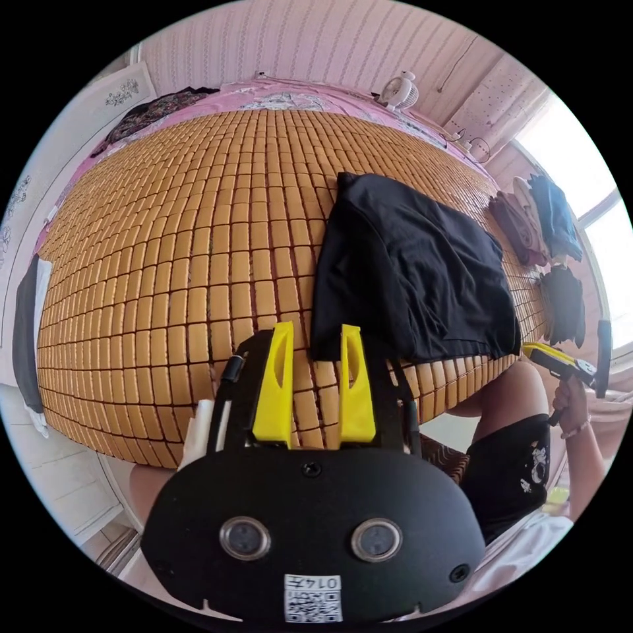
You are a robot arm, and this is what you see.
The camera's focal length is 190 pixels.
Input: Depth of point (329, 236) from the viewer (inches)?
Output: 11.2 inches
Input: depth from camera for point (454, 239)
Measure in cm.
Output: 35.3 centimeters
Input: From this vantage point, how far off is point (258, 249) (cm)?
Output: 26.0 centimeters
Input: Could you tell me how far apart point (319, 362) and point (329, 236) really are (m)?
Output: 0.199 meters
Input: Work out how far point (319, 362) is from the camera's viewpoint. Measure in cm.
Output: 24.3 centimeters
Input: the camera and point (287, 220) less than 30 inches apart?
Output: Yes
